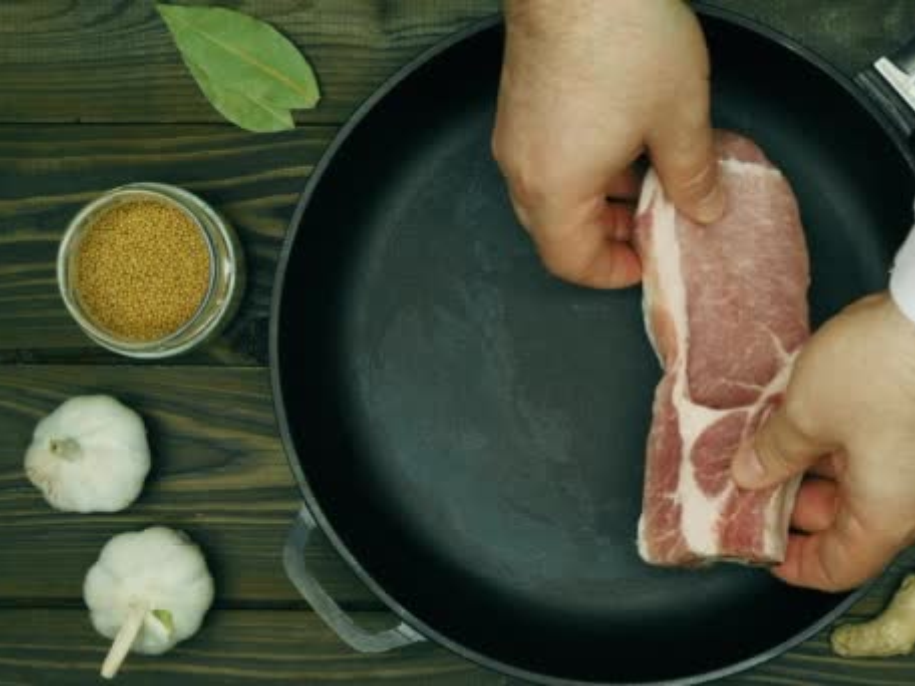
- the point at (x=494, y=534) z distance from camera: 72.6 centimeters
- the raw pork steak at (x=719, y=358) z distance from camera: 67.8 centimeters
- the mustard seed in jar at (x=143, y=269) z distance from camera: 71.2 centimeters
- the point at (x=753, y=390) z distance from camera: 67.8 centimeters
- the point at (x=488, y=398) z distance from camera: 71.9 centimeters
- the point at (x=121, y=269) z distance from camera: 71.0 centimeters
